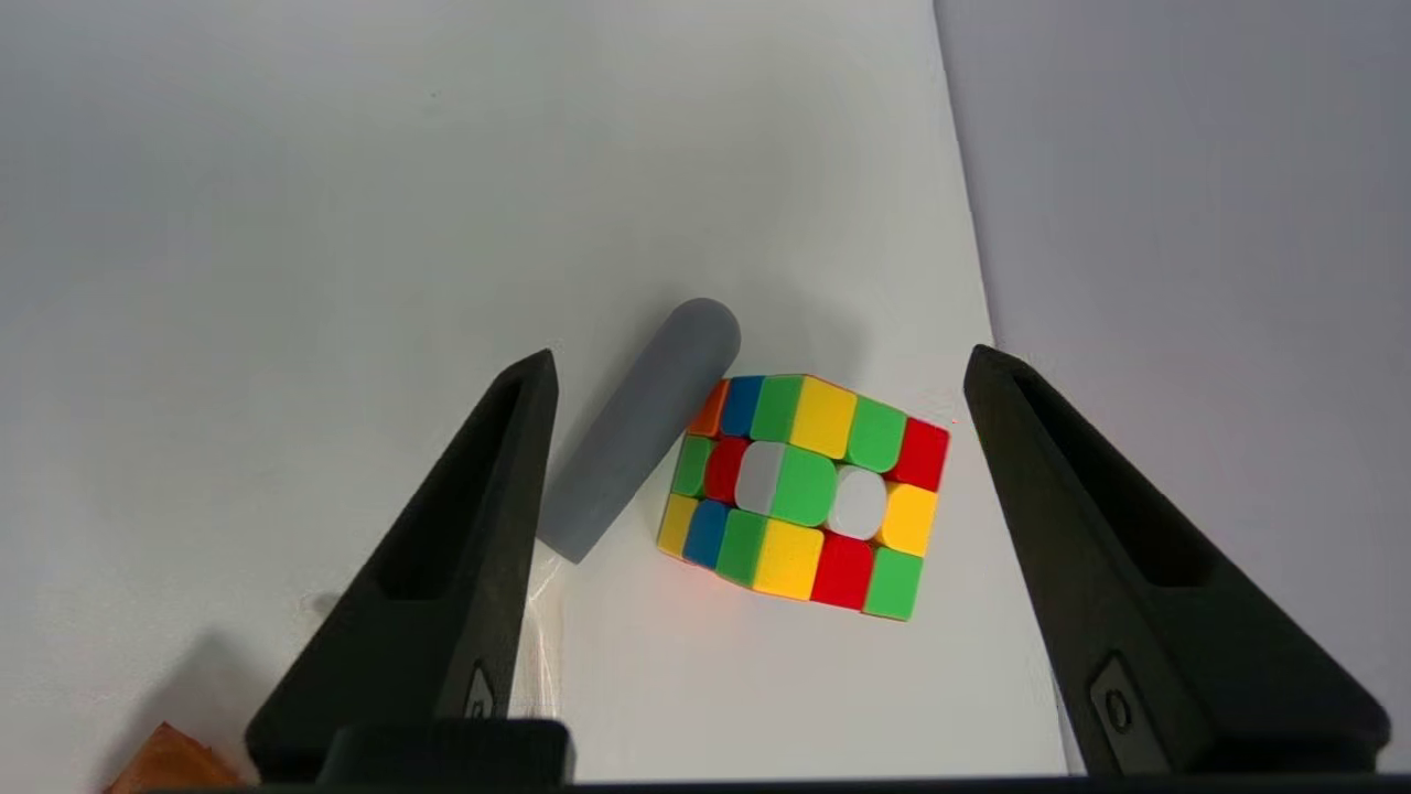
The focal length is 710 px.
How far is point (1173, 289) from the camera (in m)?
0.236
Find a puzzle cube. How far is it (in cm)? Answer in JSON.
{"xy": [806, 483], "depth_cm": 18.4}
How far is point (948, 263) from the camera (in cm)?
28.9
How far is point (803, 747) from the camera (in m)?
0.253
